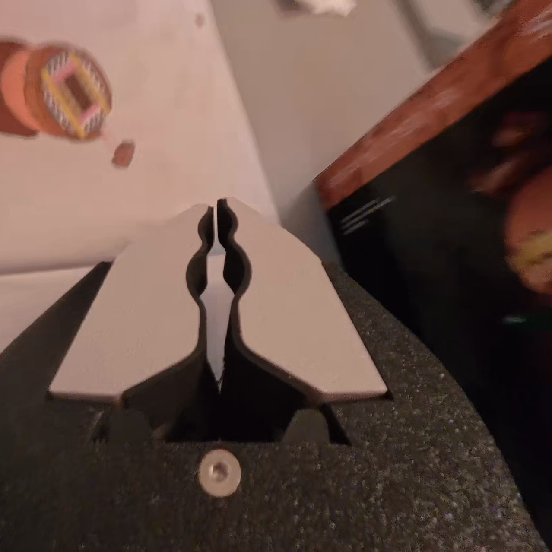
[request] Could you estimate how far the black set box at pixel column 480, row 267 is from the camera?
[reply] 0.148 metres
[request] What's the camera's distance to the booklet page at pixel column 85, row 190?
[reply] 0.138 metres
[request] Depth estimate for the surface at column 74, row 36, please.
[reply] 0.153 metres
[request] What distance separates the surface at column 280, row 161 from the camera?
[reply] 0.207 metres
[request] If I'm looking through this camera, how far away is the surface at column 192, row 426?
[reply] 0.139 metres
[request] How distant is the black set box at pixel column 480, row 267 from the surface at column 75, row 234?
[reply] 0.160 metres
